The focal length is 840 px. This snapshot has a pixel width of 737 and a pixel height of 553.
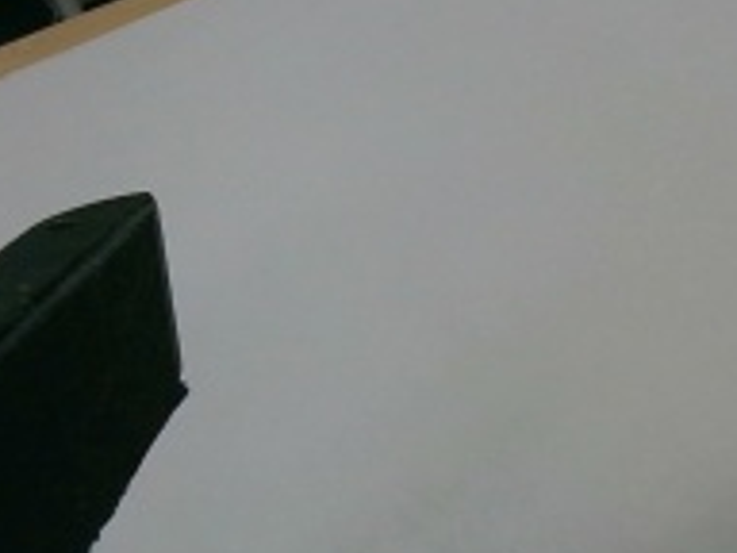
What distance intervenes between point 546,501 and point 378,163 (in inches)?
6.58

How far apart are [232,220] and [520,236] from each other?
0.364ft

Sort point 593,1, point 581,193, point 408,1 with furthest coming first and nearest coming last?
point 408,1 → point 593,1 → point 581,193

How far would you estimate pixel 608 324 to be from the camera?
23.5cm

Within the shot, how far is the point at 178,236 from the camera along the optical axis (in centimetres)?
32.3

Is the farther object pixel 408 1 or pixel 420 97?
pixel 408 1

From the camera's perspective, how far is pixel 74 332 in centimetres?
7.9

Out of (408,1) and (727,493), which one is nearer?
(727,493)

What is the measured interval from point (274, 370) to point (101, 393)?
174 mm

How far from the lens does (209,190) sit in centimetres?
34.2

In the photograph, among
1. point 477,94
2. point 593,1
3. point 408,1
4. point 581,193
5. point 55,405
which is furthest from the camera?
point 408,1

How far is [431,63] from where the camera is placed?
0.379 metres

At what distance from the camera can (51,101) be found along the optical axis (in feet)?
1.443

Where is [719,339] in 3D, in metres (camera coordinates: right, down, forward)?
(0.097, 0.018, 0.220)

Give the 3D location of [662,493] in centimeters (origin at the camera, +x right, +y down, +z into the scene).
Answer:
(7.0, 5.2, 19.1)

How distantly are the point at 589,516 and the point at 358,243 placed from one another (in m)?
0.132

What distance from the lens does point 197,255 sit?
12.17 inches

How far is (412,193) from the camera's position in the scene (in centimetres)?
30.6

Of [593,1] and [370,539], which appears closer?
[370,539]

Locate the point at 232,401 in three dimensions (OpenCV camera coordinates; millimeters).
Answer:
(-38, 36, 250)

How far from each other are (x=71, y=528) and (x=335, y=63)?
0.345m

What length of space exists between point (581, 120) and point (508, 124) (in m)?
0.029

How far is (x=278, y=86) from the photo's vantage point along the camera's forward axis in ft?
1.298
